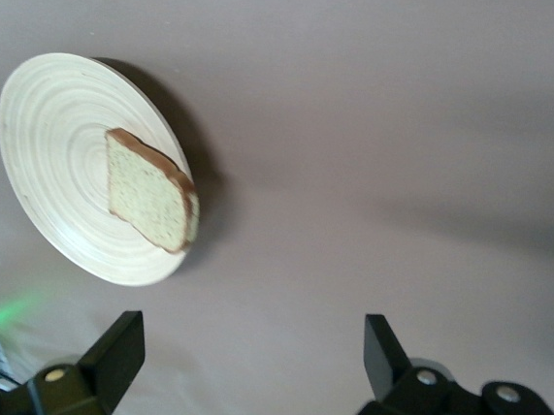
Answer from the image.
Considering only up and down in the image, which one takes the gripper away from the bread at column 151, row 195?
down

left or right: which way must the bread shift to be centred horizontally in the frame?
right

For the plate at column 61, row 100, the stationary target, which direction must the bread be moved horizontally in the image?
left

